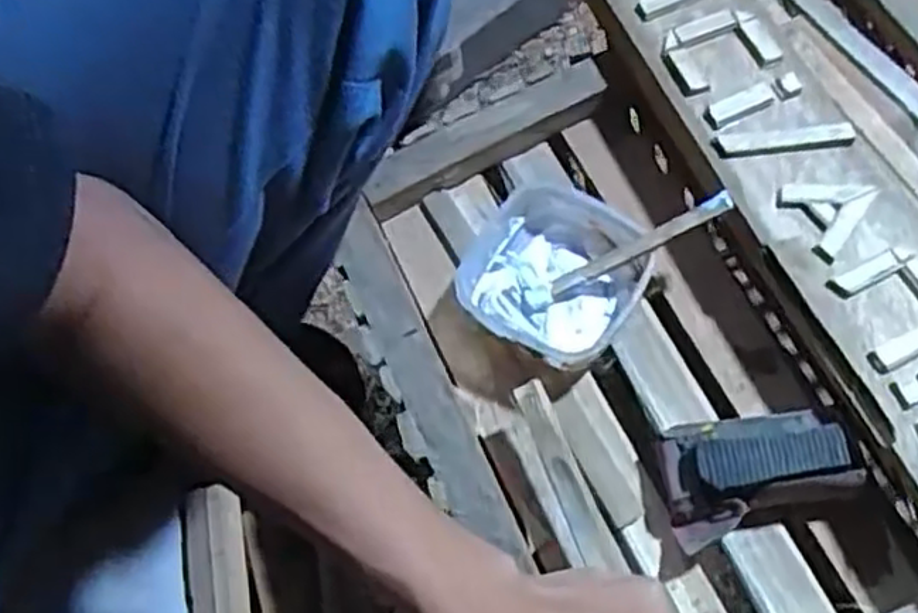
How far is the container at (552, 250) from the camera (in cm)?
50.7
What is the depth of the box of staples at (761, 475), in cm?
44.8
